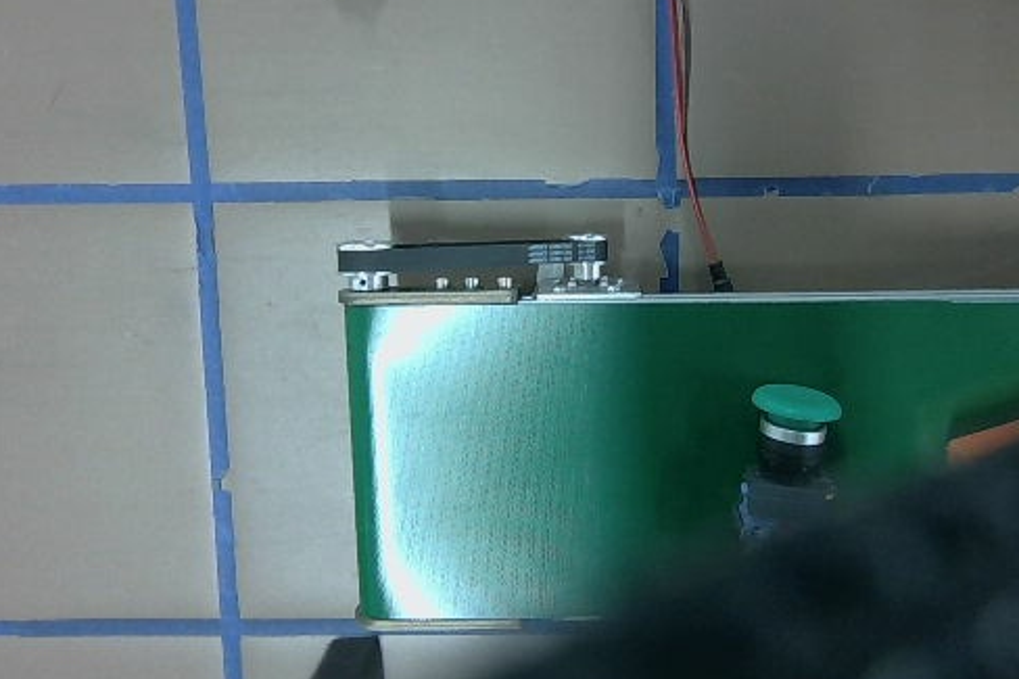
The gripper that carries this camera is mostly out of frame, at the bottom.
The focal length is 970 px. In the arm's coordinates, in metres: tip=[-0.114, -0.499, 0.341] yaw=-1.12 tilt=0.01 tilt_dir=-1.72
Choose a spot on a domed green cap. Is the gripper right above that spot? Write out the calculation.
Domed green cap: pixel (794, 406)
Where the gripper would land: (665, 627)
Offset right in the image: about 0.074 m
Offset up in the image: about -0.018 m, ignoring height (the point only appears above the landing spot because of the viewpoint)
Image right, in the arm's axes = (cos(yaw), sin(yaw)) = (cos(-1.12), sin(-1.12)) = (0.436, -0.900)
Image up, in the arm's axes = (-sin(yaw), cos(yaw)) = (0.900, 0.436)
Move = offset right * image right + offset up * image up = 0.074 * (0.436, -0.900) + (-0.018) * (0.900, 0.436) = (0.016, -0.074) m
Goal = tip + move = (-0.114, -0.499) + (0.016, -0.074) = (-0.098, -0.573) m
Distance to move = sqrt(0.016^2 + (-0.074)^2) = 0.076 m
Lined up (within 0.02 m)? 0.076 >= 0.02, so no
